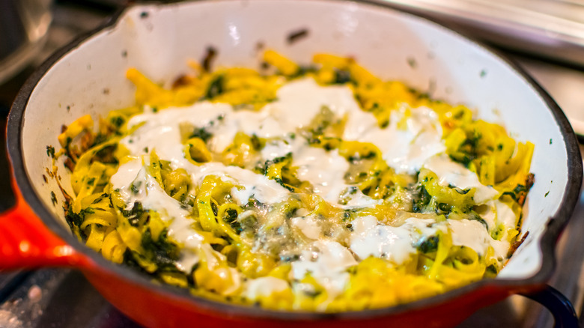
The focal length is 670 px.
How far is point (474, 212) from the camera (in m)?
0.30
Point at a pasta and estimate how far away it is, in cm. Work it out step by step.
Location: (296, 185)
Edges: (56, 155), (524, 200)
Size in the image = √((524 − 56)² + (200 − 155)²) = 470 px
Actual size ≈ 21.5 cm
Depth = focal length × actual size / size in the image = 670 × 21.5 / 470 = 30.6 cm
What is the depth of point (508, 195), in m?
0.31
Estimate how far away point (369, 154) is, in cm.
33.5
